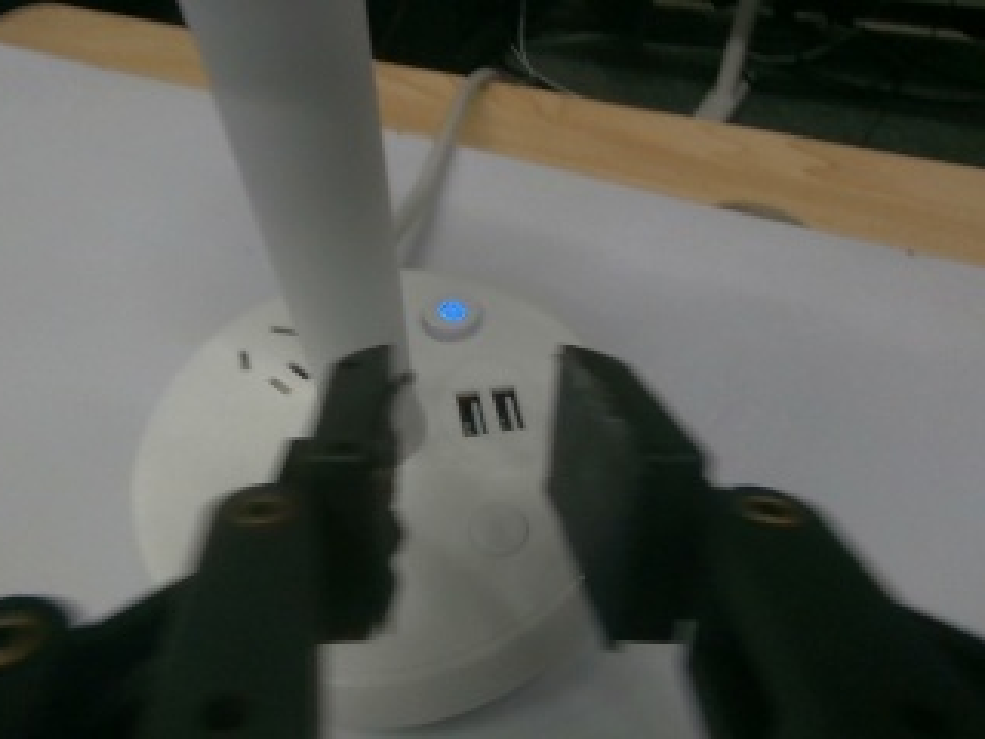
What distance is the small blue light located at (x=450, y=309) from the camera at?
[A] 17cm
[B] 12cm
A
